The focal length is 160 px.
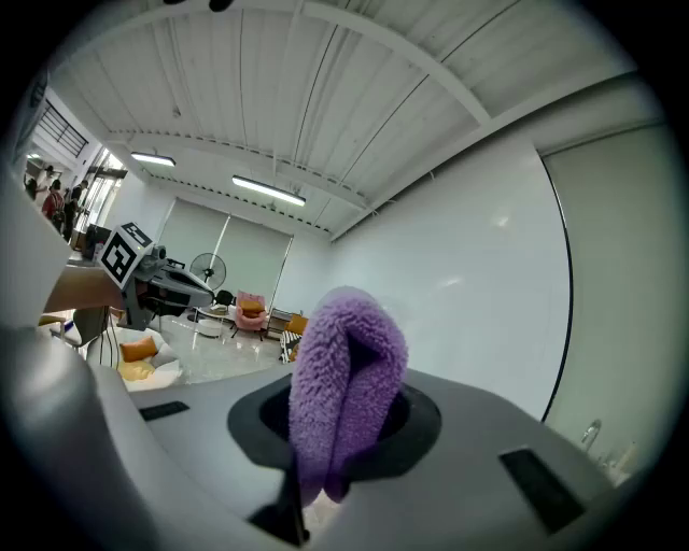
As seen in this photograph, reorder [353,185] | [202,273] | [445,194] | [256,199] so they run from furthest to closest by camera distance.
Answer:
[256,199] → [202,273] → [353,185] → [445,194]

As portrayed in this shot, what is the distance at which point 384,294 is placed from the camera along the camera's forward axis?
1.70 meters

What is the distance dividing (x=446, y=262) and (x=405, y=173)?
1254 mm

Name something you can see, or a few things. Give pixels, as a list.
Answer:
- cloth [342, 382]

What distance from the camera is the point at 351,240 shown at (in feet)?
10.47

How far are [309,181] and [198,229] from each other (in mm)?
3278

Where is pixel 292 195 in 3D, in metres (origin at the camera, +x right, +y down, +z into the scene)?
(-0.755, -1.229, 2.213)

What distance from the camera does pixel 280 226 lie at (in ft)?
12.57

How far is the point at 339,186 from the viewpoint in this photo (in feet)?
7.48

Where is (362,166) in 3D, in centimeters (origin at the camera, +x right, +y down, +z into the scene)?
(24.5, -140.6, 180.5)

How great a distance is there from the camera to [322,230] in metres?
4.19

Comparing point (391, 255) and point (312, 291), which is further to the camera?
point (312, 291)

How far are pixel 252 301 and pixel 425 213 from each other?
11.477 feet

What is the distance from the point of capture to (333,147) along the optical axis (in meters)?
1.63

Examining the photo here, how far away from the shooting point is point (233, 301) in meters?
3.46

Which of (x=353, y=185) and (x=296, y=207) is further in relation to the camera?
(x=296, y=207)

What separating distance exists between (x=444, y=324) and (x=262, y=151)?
2.88 m

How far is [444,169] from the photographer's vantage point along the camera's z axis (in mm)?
1311
